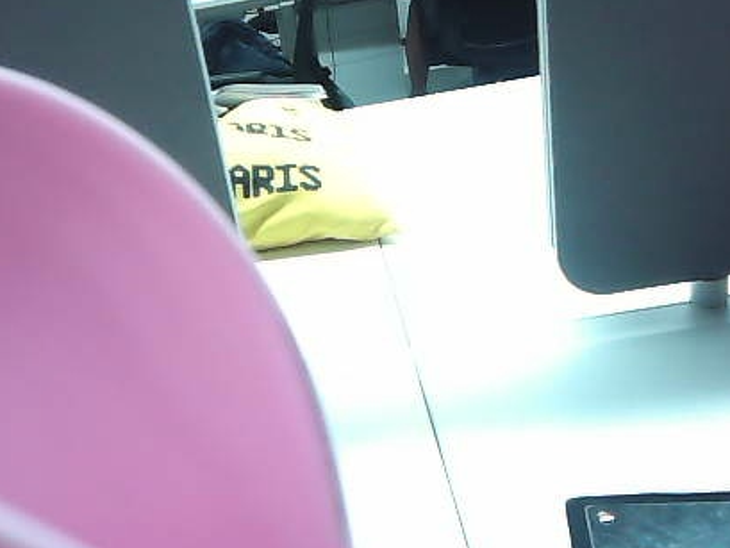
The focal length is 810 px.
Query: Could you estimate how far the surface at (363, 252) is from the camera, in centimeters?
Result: 73.1 centimetres
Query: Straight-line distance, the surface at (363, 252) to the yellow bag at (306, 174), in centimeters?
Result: 9.1 centimetres
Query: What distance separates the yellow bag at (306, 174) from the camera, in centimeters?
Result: 74.4 centimetres
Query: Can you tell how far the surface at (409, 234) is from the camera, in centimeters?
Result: 75.1 centimetres
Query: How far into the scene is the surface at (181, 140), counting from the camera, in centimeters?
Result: 48.4 centimetres
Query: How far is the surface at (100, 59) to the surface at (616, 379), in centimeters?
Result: 35.6 centimetres
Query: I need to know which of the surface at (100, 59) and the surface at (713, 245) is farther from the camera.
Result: the surface at (713, 245)
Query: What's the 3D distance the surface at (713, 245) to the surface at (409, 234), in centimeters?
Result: 28.0 centimetres
